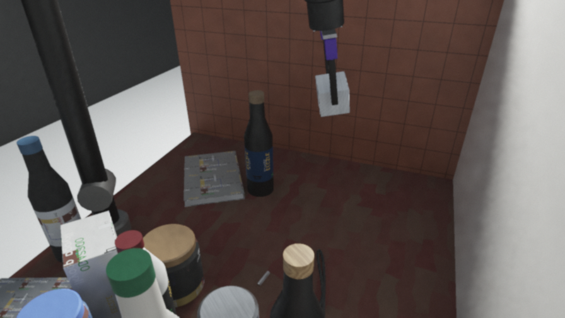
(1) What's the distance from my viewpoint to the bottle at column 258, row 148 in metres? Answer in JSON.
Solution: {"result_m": 0.754}
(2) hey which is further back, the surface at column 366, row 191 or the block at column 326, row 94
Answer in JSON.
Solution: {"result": "surface at column 366, row 191"}
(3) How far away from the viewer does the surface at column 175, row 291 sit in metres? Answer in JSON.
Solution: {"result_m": 0.553}
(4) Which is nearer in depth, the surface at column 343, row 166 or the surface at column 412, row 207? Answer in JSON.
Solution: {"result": "surface at column 412, row 207"}
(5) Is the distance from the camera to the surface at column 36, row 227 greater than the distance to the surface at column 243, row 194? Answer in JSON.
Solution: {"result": true}
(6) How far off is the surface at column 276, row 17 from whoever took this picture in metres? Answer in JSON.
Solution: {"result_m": 0.832}
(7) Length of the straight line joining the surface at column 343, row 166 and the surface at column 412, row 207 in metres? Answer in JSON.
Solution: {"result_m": 0.205}
